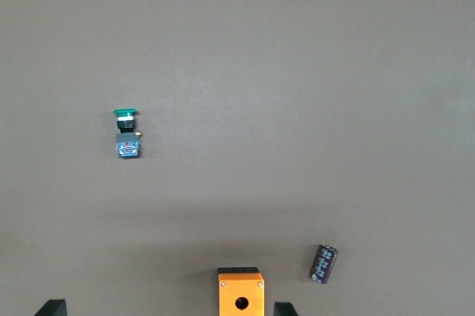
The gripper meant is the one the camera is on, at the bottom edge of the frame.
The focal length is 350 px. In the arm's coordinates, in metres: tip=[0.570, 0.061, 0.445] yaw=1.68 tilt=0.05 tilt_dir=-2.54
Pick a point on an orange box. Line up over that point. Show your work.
Orange box: pixel (242, 285)
Where the gripper would land: (194, 198)
Gap right in the picture ≈ 0.077 m
Gap up in the picture ≈ -0.137 m
Picture right, in the arm's axes = (cos(yaw), sin(yaw)) = (cos(1.68), sin(1.68)) = (-0.109, 0.994)
Picture up, in the arm's axes = (-sin(yaw), cos(yaw)) = (-0.994, -0.109)
Move = gap right * picture right + gap up * picture up = 0.077 * (-0.109, 0.994) + (-0.137) * (-0.994, -0.109) = (0.128, 0.091) m
Target = tip + move = (0.570, 0.061) + (0.128, 0.091) = (0.698, 0.152) m
Distance to move = sqrt(0.128^2 + 0.091^2) = 0.157 m
Lined up to begin with (within 0.02 m)? 0.157 >= 0.02, so no
